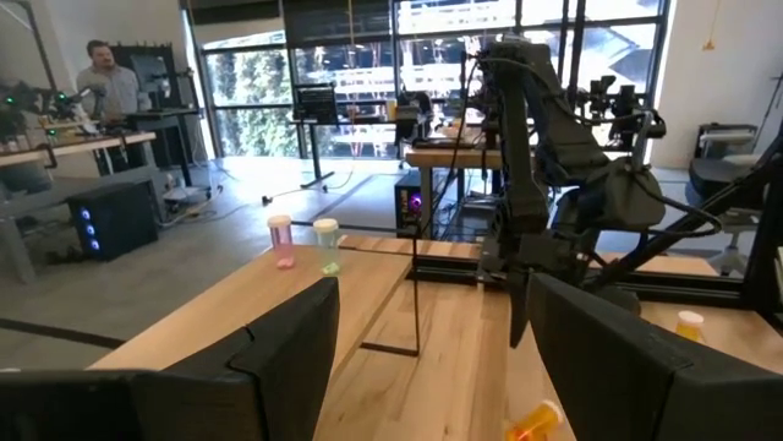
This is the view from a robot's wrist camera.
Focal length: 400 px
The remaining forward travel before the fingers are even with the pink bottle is 37cm.
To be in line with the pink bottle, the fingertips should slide 16cm left.
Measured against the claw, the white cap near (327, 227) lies left.
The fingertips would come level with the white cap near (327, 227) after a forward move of 38cm.
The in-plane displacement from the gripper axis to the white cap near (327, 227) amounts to 10cm left and 12cm down.
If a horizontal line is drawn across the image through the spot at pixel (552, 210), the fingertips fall below it.
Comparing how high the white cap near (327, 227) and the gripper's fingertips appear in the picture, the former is higher.
